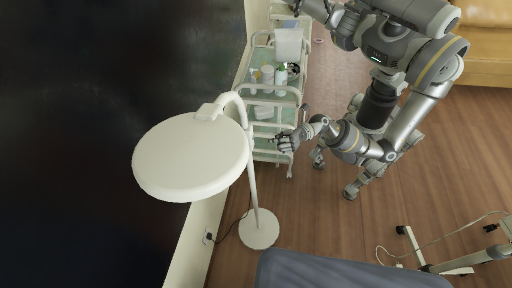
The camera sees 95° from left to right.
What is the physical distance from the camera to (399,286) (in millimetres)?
784

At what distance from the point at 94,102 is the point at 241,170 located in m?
0.299

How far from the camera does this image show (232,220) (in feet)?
5.431

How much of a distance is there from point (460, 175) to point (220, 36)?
1977 millimetres

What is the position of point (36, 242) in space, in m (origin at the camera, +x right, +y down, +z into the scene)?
(-0.320, 0.144, 0.343)

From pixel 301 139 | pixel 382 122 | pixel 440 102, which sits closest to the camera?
pixel 301 139

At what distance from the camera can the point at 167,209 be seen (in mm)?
723

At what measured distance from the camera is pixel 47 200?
35.2cm

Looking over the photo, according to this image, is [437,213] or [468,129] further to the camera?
[468,129]

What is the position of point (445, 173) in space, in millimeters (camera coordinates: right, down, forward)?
(1437, 224, 1784)

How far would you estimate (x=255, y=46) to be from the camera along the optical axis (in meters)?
1.534

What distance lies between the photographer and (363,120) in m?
1.297

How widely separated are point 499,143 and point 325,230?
165.9 centimetres

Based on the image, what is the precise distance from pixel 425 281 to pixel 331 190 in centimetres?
96.2

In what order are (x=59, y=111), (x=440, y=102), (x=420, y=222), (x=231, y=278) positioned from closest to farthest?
(x=59, y=111)
(x=231, y=278)
(x=420, y=222)
(x=440, y=102)

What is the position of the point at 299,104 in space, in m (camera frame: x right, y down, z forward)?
(0.221, -0.201, 1.198)

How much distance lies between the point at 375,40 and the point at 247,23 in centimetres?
115.7

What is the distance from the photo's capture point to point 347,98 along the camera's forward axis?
7.584ft

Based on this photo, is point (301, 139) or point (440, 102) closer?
point (301, 139)

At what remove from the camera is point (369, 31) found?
87.5 centimetres

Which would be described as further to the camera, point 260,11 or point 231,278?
point 260,11

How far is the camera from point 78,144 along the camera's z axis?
394 mm

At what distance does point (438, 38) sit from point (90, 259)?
1.006 m
